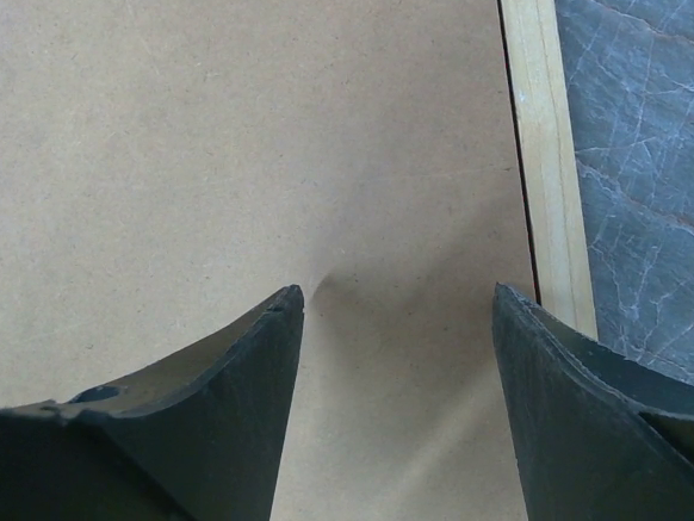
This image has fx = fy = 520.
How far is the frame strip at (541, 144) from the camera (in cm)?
16.0
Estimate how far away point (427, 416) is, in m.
0.169
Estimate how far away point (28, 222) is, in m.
0.179
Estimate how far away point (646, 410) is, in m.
0.061
